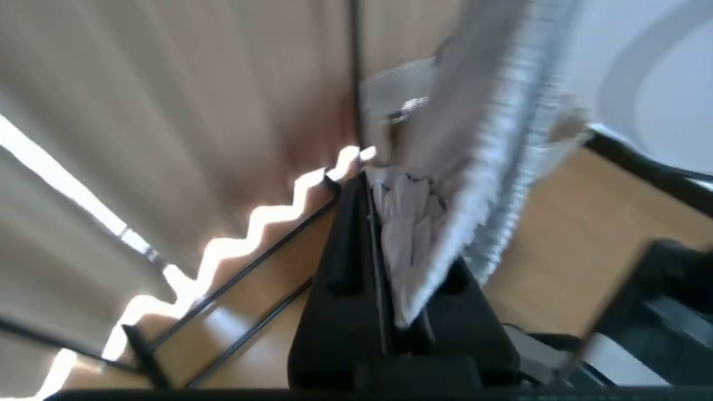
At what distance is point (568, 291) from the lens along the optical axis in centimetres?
104.8

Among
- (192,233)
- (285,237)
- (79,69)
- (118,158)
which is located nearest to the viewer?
(79,69)

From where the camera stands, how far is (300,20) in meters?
0.79

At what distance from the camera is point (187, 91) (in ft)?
2.36

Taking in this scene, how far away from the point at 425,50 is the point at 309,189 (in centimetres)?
60.3

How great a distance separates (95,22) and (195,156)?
32.9 centimetres

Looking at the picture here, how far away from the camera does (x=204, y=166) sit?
851 millimetres

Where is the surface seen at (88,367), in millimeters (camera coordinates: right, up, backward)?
(-707, -448, -975)

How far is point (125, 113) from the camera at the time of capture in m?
0.65

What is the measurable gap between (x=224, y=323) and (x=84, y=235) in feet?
1.44

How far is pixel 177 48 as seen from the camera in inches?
25.77

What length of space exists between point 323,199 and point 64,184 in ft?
2.37

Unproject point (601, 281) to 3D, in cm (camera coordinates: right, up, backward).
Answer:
(73.0, -23.8, -106.5)

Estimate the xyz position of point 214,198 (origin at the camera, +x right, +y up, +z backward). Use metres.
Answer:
(-0.353, 0.004, -0.941)

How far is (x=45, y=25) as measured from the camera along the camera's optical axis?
20.02 inches

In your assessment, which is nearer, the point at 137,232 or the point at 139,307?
the point at 137,232

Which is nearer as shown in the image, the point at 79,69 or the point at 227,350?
the point at 79,69

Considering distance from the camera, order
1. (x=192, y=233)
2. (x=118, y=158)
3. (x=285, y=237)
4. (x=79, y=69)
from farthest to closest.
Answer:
(x=285, y=237) > (x=192, y=233) > (x=118, y=158) > (x=79, y=69)

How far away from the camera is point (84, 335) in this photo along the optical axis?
0.92 meters

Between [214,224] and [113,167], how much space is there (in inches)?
13.61

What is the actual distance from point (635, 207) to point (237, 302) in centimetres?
130.2

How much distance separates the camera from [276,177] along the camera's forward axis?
1.08 meters

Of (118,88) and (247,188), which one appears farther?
(247,188)
